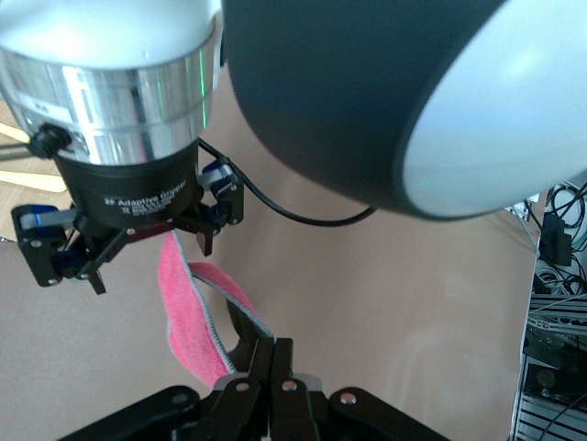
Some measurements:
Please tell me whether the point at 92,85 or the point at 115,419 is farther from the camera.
The point at 92,85.
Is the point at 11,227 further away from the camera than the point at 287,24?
Yes.
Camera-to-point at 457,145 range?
Approximately 9.8cm.
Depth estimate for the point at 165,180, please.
Approximately 21.1cm.
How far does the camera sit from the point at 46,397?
Approximately 47.8cm.
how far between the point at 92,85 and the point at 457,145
Approximately 14.6cm.
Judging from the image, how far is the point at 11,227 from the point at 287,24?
Approximately 55.6cm.
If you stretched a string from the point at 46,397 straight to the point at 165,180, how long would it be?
Approximately 45.5cm.
